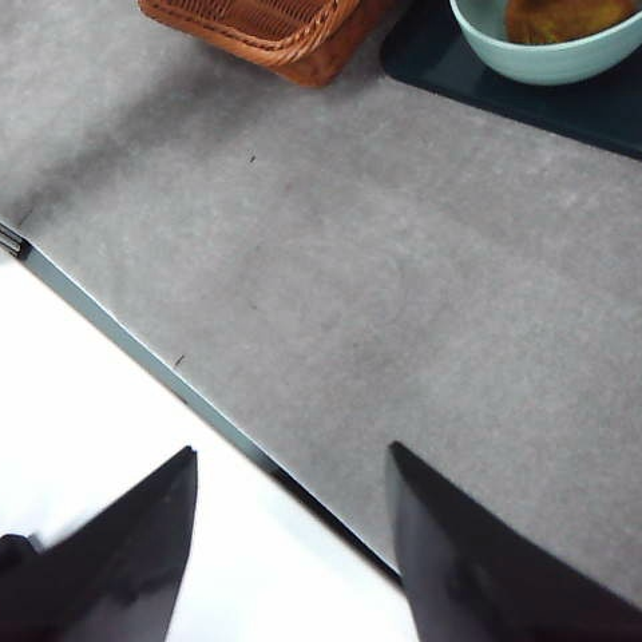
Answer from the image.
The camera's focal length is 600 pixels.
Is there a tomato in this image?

No.

Do you have the bowl in sight?

Yes.

